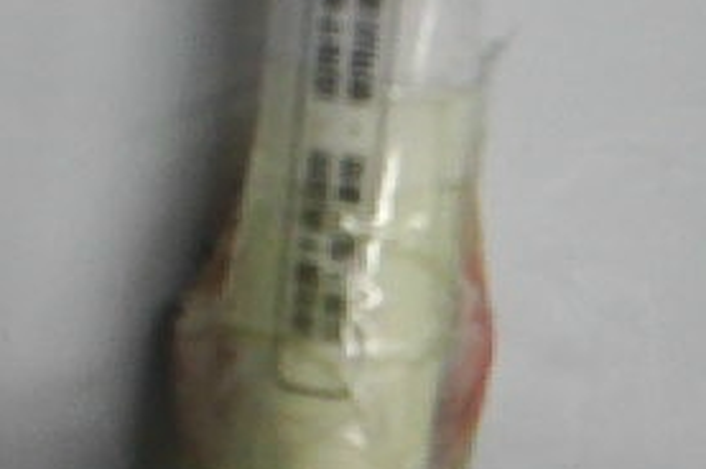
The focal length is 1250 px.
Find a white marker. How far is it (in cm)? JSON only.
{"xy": [335, 327], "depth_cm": 8.8}
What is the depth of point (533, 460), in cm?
13.5
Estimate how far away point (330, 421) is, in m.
0.090
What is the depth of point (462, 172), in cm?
8.9
